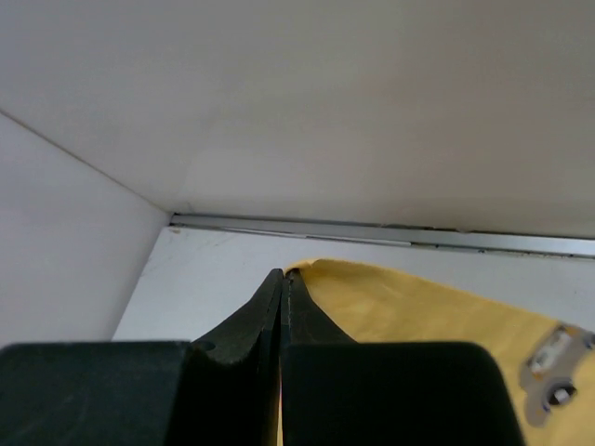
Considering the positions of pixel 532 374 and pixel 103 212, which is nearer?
pixel 532 374

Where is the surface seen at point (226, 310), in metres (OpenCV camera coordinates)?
(-0.133, 0.156, 0.672)

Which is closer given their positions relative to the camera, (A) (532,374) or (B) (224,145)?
(A) (532,374)

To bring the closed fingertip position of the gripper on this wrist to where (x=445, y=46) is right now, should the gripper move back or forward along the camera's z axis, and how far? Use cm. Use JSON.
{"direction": "forward", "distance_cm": 12.9}

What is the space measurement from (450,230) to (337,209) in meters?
0.176

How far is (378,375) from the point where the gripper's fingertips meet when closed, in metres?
0.118

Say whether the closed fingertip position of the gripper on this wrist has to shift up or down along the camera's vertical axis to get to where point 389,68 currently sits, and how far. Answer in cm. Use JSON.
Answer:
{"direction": "up", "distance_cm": 15.4}

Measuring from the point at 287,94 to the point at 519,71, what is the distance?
0.210m

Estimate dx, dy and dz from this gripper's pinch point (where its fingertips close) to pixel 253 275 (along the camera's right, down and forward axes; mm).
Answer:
(-80, 73, 532)

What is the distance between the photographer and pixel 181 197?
76.4cm

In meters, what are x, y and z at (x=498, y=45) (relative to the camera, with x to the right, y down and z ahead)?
(0.145, -0.131, 0.264)

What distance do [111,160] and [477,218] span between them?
0.637m

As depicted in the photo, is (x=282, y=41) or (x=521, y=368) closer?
(x=282, y=41)

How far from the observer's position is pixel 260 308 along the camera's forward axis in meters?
0.097

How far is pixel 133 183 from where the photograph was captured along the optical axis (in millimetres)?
774

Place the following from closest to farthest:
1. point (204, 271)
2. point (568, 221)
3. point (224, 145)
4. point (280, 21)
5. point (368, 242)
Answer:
1. point (280, 21)
2. point (568, 221)
3. point (224, 145)
4. point (368, 242)
5. point (204, 271)

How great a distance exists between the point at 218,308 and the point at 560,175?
56.1 centimetres

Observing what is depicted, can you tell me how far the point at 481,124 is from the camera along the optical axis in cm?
33.8

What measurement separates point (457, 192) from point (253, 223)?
1.361 feet

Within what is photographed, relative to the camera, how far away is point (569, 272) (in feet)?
1.450

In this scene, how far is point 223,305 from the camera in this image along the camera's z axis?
681 millimetres

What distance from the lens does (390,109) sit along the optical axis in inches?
14.05

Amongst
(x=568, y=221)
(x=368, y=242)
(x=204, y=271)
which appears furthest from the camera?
(x=204, y=271)

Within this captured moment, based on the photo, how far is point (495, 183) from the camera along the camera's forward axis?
40.9 cm

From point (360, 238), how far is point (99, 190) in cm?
54.7

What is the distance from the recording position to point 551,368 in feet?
1.220

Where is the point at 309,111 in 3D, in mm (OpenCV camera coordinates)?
(11, -124, 400)
